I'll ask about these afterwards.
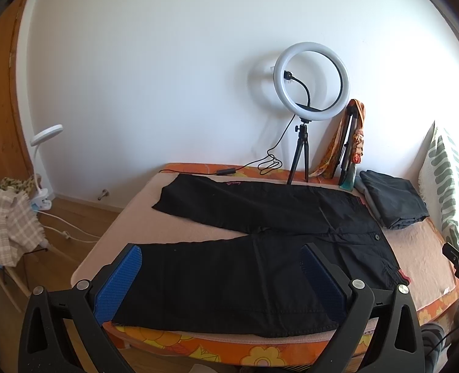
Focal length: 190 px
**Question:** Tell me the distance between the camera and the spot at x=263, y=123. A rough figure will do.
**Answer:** Approx. 622 mm

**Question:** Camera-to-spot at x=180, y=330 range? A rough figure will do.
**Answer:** Approx. 223 mm

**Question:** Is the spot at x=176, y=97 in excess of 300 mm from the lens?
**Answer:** Yes

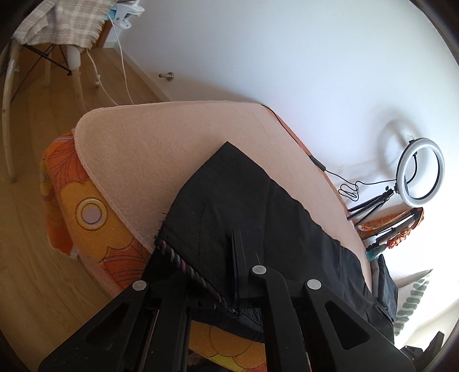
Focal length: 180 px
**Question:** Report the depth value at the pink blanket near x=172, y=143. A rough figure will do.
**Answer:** Approx. 171 mm

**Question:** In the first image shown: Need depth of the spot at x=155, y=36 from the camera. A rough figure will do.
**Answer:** Approx. 473 mm

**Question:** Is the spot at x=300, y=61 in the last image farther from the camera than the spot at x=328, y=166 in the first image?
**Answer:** No

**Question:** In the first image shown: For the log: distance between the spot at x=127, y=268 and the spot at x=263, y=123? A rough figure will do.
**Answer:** Approx. 623 mm

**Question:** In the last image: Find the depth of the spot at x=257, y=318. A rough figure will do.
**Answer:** Approx. 108 mm

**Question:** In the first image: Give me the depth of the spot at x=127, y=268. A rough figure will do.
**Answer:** Approx. 85 mm

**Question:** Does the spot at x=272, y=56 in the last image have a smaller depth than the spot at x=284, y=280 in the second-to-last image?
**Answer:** No

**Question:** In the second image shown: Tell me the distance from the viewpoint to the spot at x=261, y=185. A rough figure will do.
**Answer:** Approx. 214 mm

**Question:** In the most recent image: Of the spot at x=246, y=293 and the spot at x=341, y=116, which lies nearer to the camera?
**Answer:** The spot at x=246, y=293

